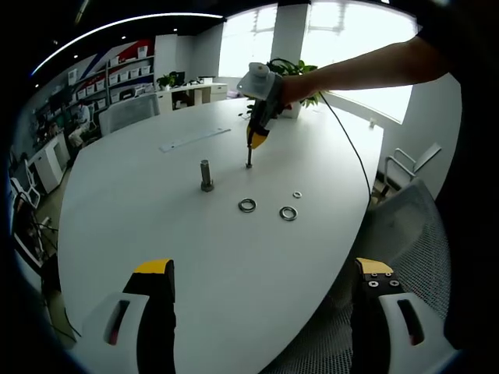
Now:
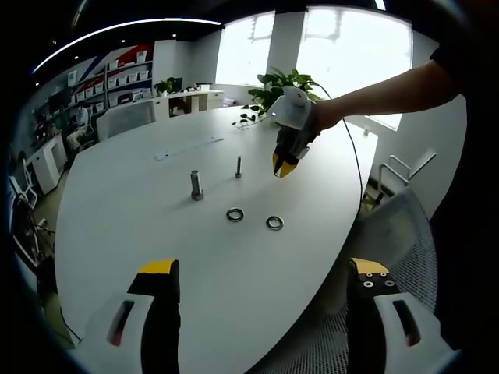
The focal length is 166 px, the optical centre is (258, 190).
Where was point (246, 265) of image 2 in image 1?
[261, 257]
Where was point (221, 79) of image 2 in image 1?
[224, 72]
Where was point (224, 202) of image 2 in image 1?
[235, 193]
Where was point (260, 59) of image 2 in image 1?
[263, 52]
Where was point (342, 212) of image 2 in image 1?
[354, 203]
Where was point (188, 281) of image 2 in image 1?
[200, 276]
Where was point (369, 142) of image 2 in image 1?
[375, 135]
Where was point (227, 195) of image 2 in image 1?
[237, 186]
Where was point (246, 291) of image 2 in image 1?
[262, 284]
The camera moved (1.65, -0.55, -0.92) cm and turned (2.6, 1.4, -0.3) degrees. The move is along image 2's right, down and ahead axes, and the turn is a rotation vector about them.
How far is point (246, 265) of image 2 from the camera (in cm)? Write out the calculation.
In image 1: (261, 257)
Lens distortion: too large to triangulate
Depth ≈ 24.4 cm
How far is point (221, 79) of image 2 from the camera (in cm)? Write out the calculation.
In image 1: (224, 72)
Lens distortion: too large to triangulate
Depth ≈ 327.6 cm
